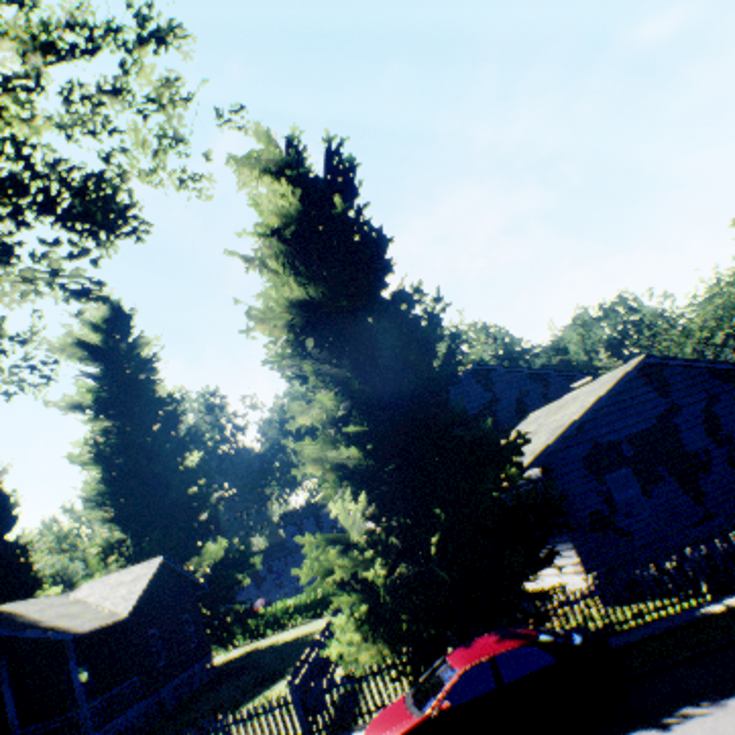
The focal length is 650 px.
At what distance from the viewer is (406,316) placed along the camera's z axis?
679 inches

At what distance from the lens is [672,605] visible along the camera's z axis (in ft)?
54.0

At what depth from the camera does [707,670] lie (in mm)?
12134

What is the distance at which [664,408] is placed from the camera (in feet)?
74.2

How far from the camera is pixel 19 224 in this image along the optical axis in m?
5.99

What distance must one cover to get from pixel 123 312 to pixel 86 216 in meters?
35.9

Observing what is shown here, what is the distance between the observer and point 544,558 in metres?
16.1

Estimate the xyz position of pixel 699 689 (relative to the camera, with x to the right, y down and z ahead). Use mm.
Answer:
(5612, 5506, 11427)

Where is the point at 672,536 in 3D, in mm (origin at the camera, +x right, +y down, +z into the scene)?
(9465, 5323, 20978)

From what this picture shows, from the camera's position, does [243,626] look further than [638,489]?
Yes

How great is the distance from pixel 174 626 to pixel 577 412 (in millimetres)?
22679

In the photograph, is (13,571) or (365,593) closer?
(365,593)

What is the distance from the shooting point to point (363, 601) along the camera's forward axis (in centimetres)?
1563

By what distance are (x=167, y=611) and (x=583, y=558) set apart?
21.3 m

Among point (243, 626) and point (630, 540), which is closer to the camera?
point (630, 540)

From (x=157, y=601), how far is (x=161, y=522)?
9.68 metres

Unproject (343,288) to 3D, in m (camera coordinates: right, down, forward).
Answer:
(-0.68, -2.01, 16.71)

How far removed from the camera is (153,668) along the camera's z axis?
91.5 feet

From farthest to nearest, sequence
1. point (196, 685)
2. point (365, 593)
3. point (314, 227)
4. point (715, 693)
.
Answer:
point (196, 685) > point (314, 227) > point (365, 593) > point (715, 693)

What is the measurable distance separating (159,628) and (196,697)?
3.54 meters

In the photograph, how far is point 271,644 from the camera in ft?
132

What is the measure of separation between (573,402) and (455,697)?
14399mm

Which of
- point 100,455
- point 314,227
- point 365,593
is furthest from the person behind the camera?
point 100,455
